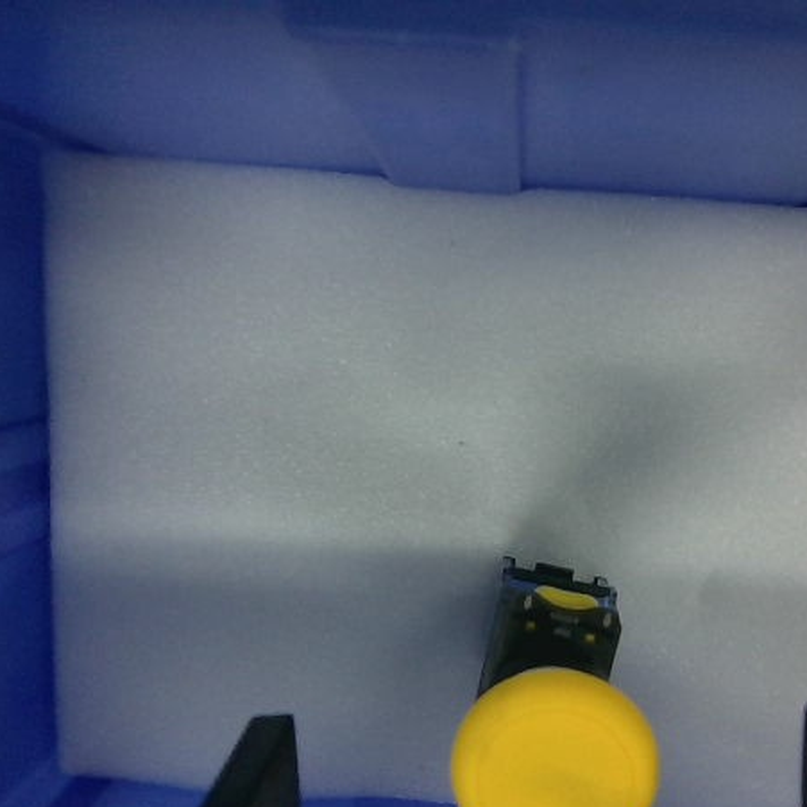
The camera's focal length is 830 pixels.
| distance, fingertips to the yellow button @ (557, 752) (metres) | 0.011 |
